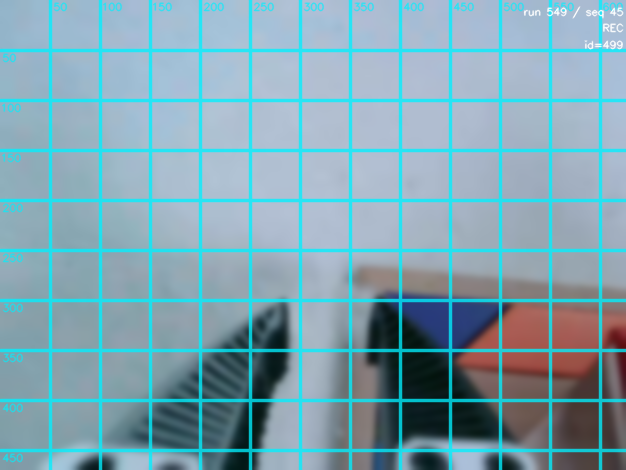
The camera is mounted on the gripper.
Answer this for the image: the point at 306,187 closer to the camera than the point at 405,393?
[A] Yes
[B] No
[B]
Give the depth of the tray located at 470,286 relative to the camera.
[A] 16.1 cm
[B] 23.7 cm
[A]
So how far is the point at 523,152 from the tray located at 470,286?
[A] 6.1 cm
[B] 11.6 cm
[A]
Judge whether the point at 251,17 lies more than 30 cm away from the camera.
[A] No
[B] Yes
[A]
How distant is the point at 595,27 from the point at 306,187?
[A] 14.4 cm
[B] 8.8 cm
[A]
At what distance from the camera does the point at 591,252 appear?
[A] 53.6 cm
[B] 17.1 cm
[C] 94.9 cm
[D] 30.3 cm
[B]
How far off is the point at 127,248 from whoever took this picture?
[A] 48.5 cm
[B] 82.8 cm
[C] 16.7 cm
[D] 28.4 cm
[C]
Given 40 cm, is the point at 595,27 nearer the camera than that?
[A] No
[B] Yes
[B]
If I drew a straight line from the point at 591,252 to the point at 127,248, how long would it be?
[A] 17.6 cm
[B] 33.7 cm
[A]
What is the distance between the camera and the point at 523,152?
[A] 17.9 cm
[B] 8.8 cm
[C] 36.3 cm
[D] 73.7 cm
[A]
